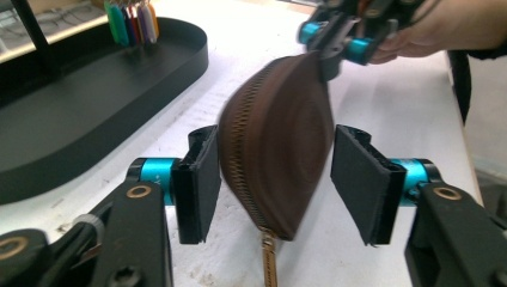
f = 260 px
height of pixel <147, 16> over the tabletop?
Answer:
Around 4.7 centimetres.
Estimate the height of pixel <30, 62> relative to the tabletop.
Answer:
Around 2.3 centimetres.
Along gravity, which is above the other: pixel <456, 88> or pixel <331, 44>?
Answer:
Pixel <331, 44>.
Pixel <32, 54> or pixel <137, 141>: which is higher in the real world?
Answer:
Pixel <32, 54>.
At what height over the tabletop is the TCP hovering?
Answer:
Around 7.8 centimetres.
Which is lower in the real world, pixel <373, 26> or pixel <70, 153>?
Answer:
Pixel <70, 153>.
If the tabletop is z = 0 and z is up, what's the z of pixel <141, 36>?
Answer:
Around 2.7 centimetres.
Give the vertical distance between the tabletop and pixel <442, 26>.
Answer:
Around 8.6 centimetres.
